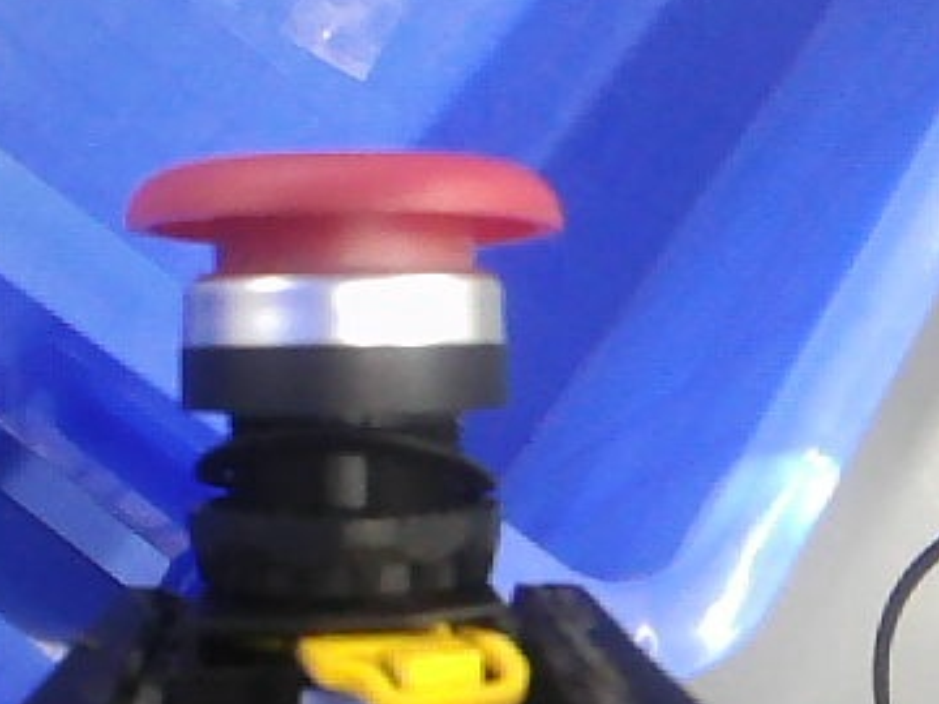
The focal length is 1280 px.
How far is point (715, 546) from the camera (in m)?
0.192
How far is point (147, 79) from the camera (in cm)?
38.4
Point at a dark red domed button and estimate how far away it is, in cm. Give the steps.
Pixel: (277, 212)
Edge pixels: (128, 216), (559, 210)
Size in pixels = √((559 - 128)² + (216 - 210)²) = 431 px
Real size ≈ 3.8 cm
Depth = focal length × real size / size in pixels = 1280 × 3.8 / 431 = 11.3 cm
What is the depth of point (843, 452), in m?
0.204
